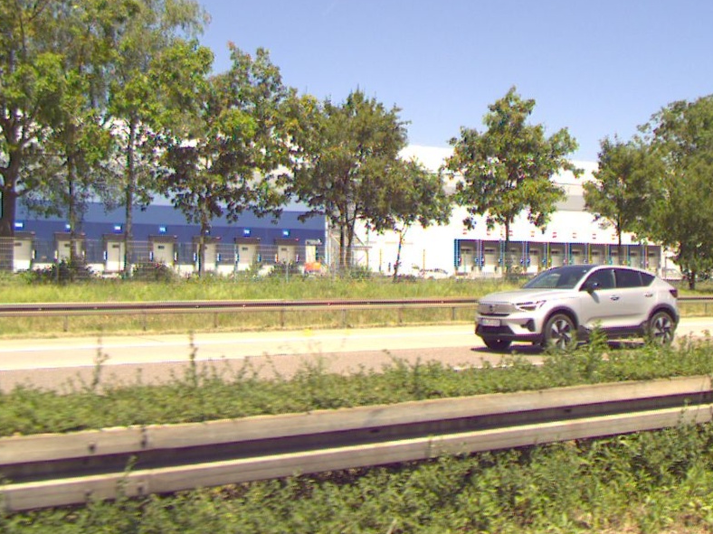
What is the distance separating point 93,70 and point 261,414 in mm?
35196

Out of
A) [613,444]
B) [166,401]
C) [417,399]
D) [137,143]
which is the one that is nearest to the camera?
[166,401]

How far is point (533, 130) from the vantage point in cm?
4739

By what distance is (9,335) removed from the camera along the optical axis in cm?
1848

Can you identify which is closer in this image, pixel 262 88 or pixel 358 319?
pixel 358 319

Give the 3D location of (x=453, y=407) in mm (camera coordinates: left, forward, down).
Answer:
(-504, 4689, 703)

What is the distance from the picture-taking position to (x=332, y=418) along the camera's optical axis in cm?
426

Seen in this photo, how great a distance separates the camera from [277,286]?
30060 millimetres

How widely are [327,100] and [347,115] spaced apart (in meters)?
4.12

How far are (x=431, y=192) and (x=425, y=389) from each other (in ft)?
139

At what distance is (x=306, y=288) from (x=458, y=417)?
83.6 feet

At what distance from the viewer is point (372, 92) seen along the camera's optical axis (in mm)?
46528

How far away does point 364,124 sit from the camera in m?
44.4

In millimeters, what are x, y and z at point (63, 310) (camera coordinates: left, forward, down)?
(8151, 24645, 1164)

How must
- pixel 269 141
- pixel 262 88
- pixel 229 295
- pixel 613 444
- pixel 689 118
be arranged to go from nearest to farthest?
pixel 613 444 < pixel 229 295 < pixel 262 88 < pixel 269 141 < pixel 689 118

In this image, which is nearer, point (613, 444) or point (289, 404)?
point (289, 404)

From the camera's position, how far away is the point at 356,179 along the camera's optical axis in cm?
4471

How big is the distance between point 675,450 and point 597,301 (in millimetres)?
11942

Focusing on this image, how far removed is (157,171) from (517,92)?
19.9m

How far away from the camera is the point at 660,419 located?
5.56 metres

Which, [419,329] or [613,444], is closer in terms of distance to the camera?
[613,444]

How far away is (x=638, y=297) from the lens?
17133mm

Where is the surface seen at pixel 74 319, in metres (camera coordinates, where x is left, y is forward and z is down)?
(7.72, 24.24, 1.38)
